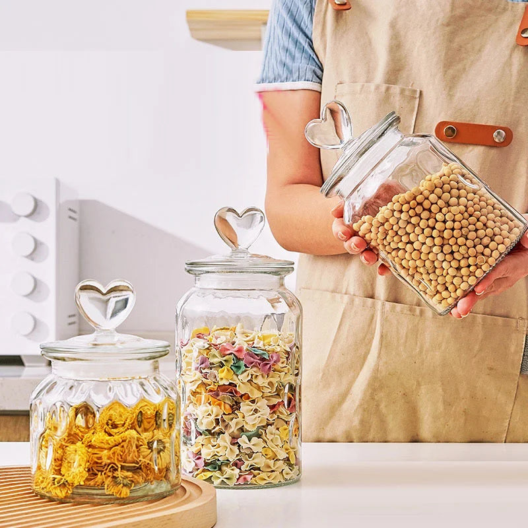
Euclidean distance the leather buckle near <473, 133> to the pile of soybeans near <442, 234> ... 36.0 centimetres
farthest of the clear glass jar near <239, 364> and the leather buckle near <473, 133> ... the leather buckle
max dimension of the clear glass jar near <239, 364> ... 23.1 centimetres
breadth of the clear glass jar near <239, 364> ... 10.1 centimetres
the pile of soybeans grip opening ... 11.9 centimetres
